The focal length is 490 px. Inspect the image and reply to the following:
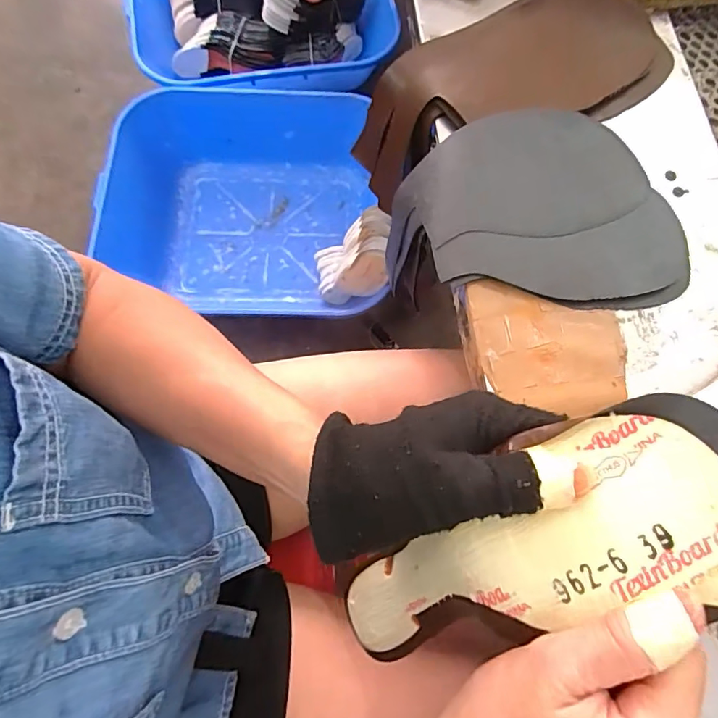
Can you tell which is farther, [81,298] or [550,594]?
[81,298]

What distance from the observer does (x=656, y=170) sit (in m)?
0.379

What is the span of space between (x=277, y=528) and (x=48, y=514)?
28.0cm

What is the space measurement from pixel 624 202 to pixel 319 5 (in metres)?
1.145

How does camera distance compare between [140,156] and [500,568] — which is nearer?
[500,568]

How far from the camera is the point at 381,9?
3.785 feet

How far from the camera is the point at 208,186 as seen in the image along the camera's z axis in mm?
1210

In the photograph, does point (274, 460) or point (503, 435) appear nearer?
point (503, 435)

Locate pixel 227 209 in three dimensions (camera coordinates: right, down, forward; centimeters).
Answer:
(-30.7, -36.1, 118.8)

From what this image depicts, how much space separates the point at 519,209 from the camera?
14.29 inches

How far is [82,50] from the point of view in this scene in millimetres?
1326

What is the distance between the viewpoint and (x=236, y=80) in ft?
3.584

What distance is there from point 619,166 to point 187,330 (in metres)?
0.352

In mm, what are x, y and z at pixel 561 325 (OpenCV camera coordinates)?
(149, -25, 346)

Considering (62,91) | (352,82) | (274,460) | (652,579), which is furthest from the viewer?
(62,91)

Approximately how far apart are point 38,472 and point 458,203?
30.6 centimetres

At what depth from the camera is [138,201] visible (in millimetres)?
1172

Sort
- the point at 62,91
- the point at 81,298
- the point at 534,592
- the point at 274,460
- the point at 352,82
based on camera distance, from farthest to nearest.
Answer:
the point at 62,91 → the point at 352,82 → the point at 81,298 → the point at 274,460 → the point at 534,592

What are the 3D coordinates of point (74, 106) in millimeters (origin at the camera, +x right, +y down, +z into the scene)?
(-722, -653, 1298)

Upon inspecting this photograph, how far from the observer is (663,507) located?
17.8cm

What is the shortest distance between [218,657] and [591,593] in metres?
0.269

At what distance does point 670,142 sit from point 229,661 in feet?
1.721

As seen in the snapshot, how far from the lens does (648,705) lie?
16.4cm
